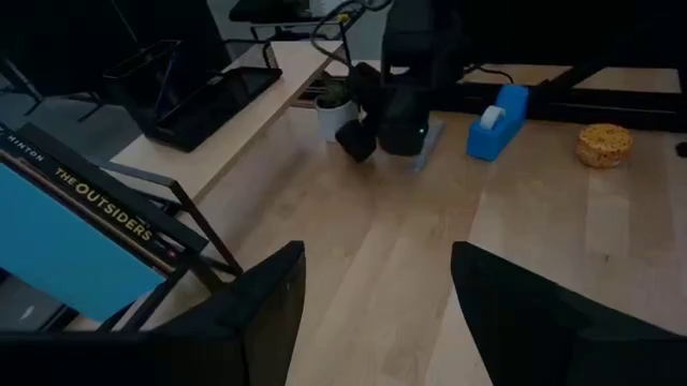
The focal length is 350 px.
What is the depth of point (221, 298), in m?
0.068
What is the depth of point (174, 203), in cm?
37.4
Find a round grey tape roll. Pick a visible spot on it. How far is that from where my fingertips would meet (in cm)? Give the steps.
Where the fingertips would meet: at (378, 256), depth ≈ 11.0 cm
Round grey tape roll: at (495, 113), depth ≈ 50.8 cm
Ahead = object depth − fingertip depth = 50.8 − 11.0 = 39.8 cm
Right of the fingertips ≈ 20.9 cm
Down from the fingertips ≈ -14.1 cm
Straight-line distance = √(ahead² + right² + down²) = √(39.8² + 20.9² + (-14.1)²) = 47.1 cm
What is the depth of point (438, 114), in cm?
64.6
